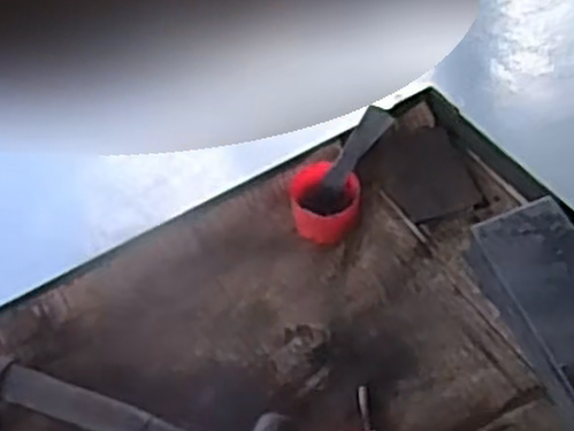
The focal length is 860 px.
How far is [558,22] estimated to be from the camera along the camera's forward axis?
2.195 meters

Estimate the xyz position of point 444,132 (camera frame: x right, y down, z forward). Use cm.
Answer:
(16.2, -8.5, 87.4)

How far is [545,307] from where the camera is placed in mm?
686

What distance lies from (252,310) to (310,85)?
1.315m

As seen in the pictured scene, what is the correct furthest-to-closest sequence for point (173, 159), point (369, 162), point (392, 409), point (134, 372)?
point (173, 159), point (369, 162), point (134, 372), point (392, 409)

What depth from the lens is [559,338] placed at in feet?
2.175

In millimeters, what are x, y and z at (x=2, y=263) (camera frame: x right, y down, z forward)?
(-651, 111, 2000)

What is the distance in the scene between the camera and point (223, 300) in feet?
2.615

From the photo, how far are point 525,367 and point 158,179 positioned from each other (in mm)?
1388

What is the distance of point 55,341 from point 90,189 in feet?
4.194

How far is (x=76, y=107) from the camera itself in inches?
83.85

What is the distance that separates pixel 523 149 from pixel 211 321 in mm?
1589

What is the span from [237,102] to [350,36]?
320 millimetres

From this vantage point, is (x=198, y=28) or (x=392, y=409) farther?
(x=198, y=28)

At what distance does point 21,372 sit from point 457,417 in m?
0.371

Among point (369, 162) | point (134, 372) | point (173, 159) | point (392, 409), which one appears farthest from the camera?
point (173, 159)

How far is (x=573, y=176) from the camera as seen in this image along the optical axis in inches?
85.26

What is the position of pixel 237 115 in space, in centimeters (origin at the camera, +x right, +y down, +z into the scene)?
(-12.0, -24.3, 208.2)

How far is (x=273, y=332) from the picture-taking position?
77.6 centimetres

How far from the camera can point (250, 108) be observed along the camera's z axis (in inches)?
82.42

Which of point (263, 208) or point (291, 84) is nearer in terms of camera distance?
point (263, 208)

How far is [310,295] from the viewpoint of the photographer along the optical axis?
2.604 feet

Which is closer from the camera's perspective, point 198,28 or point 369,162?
point 369,162
